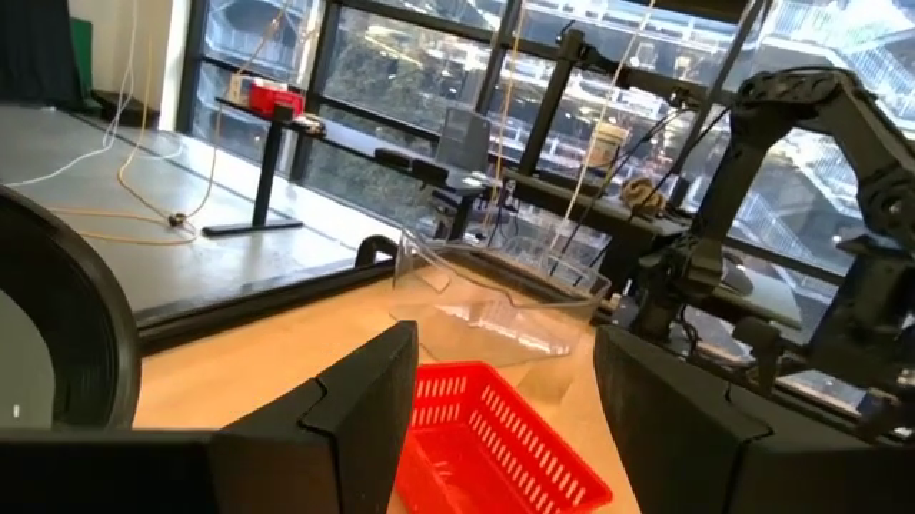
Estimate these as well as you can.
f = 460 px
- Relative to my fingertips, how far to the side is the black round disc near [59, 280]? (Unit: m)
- 0.135 metres left
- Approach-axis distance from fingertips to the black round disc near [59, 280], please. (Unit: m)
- 0.035 metres
